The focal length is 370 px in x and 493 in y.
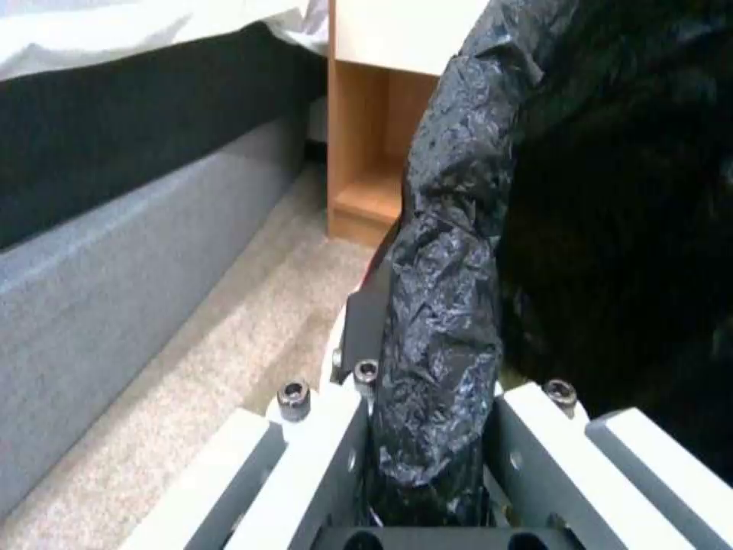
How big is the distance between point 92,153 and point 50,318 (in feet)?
0.443

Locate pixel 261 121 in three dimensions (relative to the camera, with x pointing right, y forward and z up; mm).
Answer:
(-196, 686, 214)

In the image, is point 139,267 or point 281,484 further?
point 139,267

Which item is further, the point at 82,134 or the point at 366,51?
the point at 366,51

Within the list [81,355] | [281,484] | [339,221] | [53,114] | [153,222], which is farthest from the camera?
[339,221]

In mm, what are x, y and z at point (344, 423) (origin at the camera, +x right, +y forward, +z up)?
(-5, 80, -24)

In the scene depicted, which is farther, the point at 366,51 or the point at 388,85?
the point at 388,85

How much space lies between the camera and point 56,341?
1.267ft

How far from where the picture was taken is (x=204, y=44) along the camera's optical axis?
1.609 feet

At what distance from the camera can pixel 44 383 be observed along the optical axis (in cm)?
38.1

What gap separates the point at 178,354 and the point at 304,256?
279mm

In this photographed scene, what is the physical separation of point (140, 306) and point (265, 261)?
0.857 ft

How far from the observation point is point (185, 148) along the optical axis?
0.525m

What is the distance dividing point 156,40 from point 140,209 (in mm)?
157

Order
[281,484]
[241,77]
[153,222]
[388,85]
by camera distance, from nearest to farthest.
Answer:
[281,484] → [153,222] → [241,77] → [388,85]

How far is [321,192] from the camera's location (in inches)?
37.99

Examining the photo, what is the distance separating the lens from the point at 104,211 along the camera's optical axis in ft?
1.411

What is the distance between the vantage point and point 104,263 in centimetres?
42.7

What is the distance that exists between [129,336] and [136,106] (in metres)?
0.215

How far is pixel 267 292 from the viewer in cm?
65.9

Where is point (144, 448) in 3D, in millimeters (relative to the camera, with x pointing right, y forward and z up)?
(-261, 433, -151)

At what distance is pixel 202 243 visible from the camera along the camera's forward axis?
0.600 meters

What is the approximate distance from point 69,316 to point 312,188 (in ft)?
2.098
